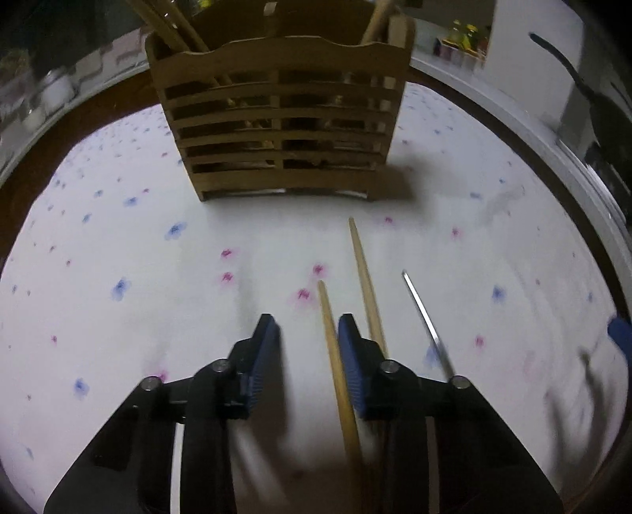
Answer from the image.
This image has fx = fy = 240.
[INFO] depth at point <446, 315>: 12.7 centimeters
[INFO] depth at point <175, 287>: 13.6 centimeters
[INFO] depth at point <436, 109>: 30.8 centimeters
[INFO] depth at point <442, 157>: 21.8 centimeters
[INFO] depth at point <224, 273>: 14.2 centimeters
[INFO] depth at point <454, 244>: 15.6 centimeters
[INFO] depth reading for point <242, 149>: 14.5 centimeters
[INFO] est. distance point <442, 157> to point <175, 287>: 27.6 centimeters
